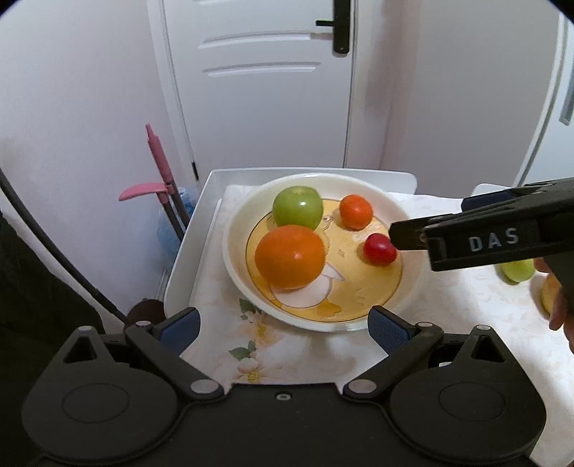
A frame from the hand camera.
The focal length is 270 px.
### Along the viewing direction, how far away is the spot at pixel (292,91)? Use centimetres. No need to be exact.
100 centimetres from the camera.

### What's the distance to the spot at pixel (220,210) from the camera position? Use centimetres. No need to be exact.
It's 31 centimetres away.

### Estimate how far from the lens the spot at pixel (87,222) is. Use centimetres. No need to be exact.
60 centimetres or so.

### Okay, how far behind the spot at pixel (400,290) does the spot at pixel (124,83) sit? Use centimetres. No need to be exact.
44 centimetres, approximately.

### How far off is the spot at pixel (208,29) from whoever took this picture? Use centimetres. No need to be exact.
About 77 centimetres from the camera.

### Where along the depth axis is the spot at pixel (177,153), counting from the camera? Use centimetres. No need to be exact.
About 119 centimetres from the camera.

